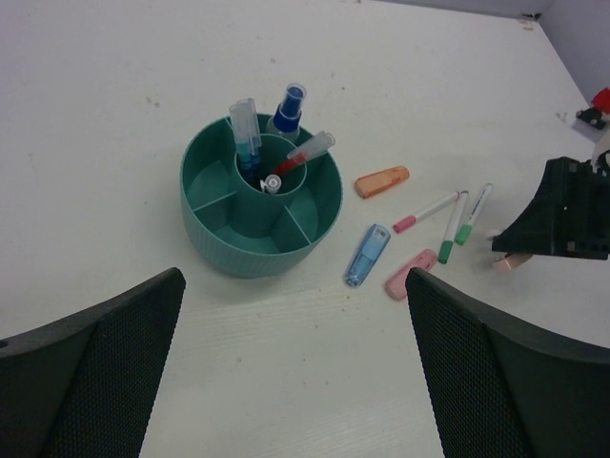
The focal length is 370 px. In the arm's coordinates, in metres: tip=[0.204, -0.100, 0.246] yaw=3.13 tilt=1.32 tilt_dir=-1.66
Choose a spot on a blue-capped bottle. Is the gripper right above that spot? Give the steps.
Blue-capped bottle: at (282, 124)
Where the gripper would land: (232, 366)
Offset right in the picture ~ 0.015 m
Offset up in the picture ~ 0.186 m
Picture right, in the arm's axes = (cos(yaw), sin(yaw)) = (cos(3.13), sin(3.13)) = (-1.000, 0.012)
Picture up, in the arm's axes = (-sin(yaw), cos(yaw)) = (-0.012, -1.000)
Move = offset right * picture right + offset up * picture up = 0.015 * (-1.000, 0.012) + 0.186 * (-0.012, -1.000) = (-0.017, -0.186) m
New position = tip + move = (0.204, -0.100) + (-0.017, -0.186) = (0.187, -0.286) m
Length of the move = sqrt((-0.017)**2 + (-0.186)**2) = 0.187 m
Lined up (within 0.02 m)? 0.187 >= 0.02, so no
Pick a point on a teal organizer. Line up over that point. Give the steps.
Teal organizer: at (251, 233)
Where the gripper would land: (232, 366)
Offset right in the picture ~ 0.005 m
Offset up in the picture ~ 0.123 m
Picture right, in the arm's axes = (cos(yaw), sin(yaw)) = (cos(3.13), sin(3.13)) = (-1.000, 0.012)
Picture up, in the arm's axes = (-sin(yaw), cos(yaw)) = (-0.012, -1.000)
Move = offset right * picture right + offset up * picture up = 0.005 * (-1.000, 0.012) + 0.123 * (-0.012, -1.000) = (-0.006, -0.123) m
New position = tip + move = (0.204, -0.100) + (-0.006, -0.123) = (0.198, -0.223) m
Length of the move = sqrt((-0.006)**2 + (-0.123)**2) = 0.123 m
Lined up before moving (within 0.02 m)? 0.123 >= 0.02, so no
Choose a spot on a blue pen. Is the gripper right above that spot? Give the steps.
Blue pen: at (374, 243)
Where the gripper would land: (232, 366)
Offset right in the picture ~ 0.150 m
Offset up in the picture ~ 0.140 m
Picture right, in the arm's axes = (cos(yaw), sin(yaw)) = (cos(3.13), sin(3.13)) = (-1.000, 0.012)
Picture up, in the arm's axes = (-sin(yaw), cos(yaw)) = (-0.012, -1.000)
Move = offset right * picture right + offset up * picture up = 0.150 * (-1.000, 0.012) + 0.140 * (-0.012, -1.000) = (-0.152, -0.138) m
New position = tip + move = (0.204, -0.100) + (-0.152, -0.138) = (0.052, -0.238) m
Length of the move = sqrt((-0.152)**2 + (-0.138)**2) = 0.205 m
Lined up (within 0.02 m)? 0.205 >= 0.02, so no
